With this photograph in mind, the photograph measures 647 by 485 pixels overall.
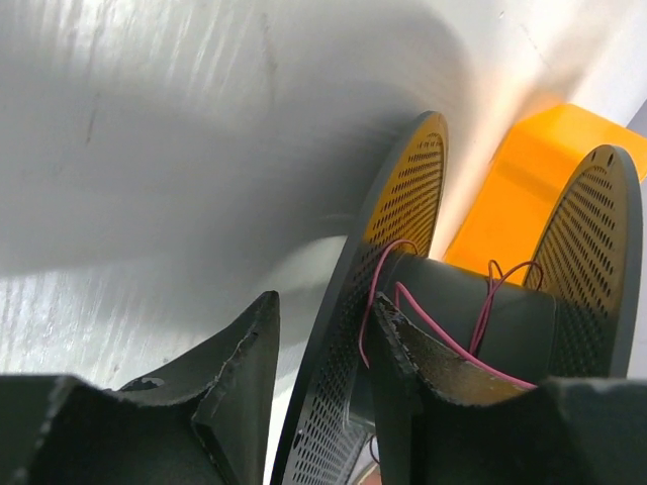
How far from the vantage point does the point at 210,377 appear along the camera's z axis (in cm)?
7.7

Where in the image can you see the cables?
[487,303]

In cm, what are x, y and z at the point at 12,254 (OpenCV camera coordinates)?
(-6.8, 0.3, 9.5)

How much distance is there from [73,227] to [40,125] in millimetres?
26

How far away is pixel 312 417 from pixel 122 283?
6.9 centimetres

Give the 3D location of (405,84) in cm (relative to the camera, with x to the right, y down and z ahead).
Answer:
(3.1, -6.0, 16.6)

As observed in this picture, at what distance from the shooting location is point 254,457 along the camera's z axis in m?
0.091

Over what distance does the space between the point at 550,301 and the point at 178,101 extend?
0.513 ft

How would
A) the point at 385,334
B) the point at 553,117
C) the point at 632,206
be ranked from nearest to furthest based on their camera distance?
the point at 385,334, the point at 632,206, the point at 553,117

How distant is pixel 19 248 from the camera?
3.77 inches

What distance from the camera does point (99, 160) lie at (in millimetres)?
97

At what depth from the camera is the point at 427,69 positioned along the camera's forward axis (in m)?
0.171

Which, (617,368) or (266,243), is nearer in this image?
(617,368)

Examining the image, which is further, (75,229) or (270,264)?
(270,264)

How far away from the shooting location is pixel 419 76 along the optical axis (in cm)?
17.0

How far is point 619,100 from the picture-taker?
51.8 cm

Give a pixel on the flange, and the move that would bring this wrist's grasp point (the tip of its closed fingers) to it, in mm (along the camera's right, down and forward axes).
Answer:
(400, 212), offset (28, -31, 18)

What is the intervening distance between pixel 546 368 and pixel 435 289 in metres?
0.051

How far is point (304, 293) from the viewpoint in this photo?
20.7 centimetres
